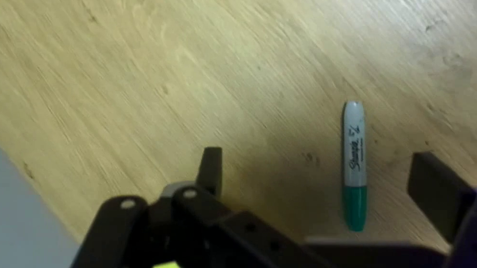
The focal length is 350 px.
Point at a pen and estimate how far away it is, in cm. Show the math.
Location: (353, 119)
Edges: (354, 101), (354, 230)
Apparent size = 230 − 101 = 129 px
Actual size ≈ 13.5 cm
Distance from the camera = focal length × actual size ÷ apparent size = 350 × 13.5 ÷ 129 = 36.6 cm
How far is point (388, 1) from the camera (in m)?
0.317
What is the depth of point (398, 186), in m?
0.351
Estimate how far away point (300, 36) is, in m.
0.346
